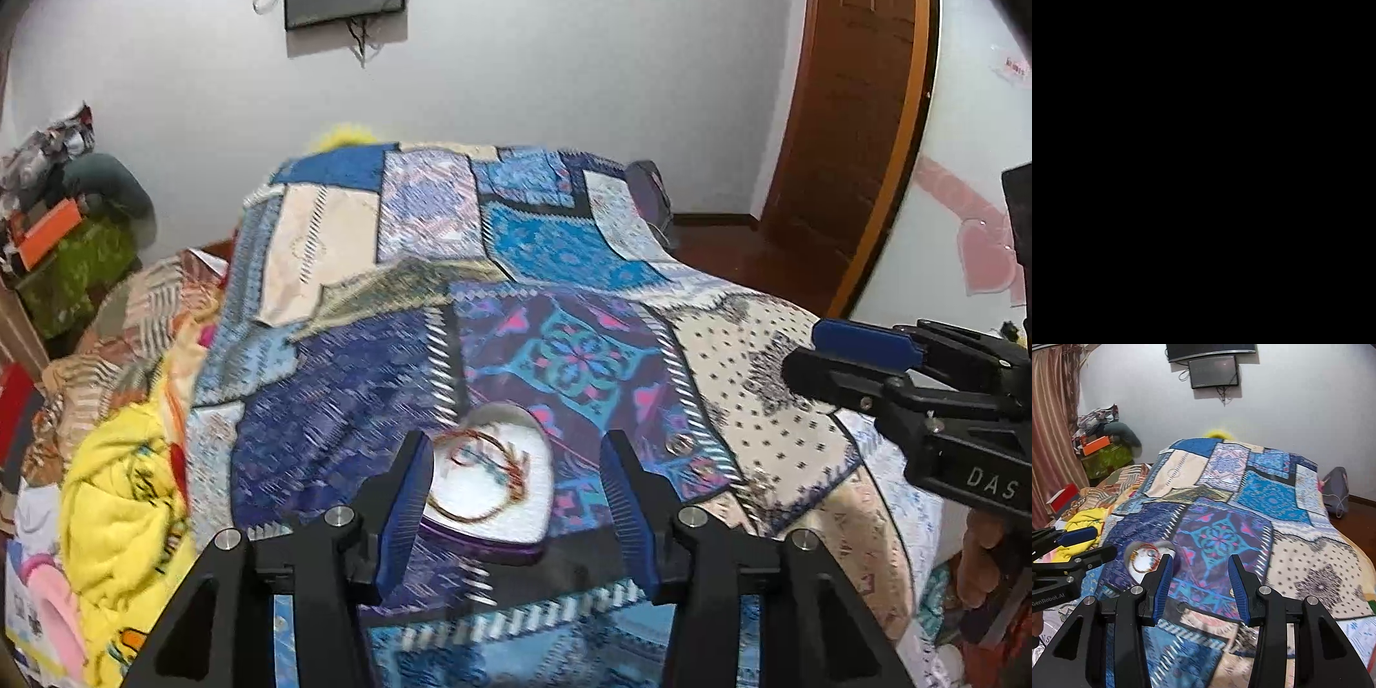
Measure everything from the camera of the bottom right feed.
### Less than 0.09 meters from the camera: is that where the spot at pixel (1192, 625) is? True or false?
false

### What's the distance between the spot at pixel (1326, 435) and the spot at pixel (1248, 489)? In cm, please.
117.2

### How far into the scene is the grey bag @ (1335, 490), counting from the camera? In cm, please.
104.1

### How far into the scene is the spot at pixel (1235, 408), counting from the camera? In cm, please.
115.2

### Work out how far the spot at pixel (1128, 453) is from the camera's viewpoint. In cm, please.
162.1

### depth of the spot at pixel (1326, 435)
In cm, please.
100.2

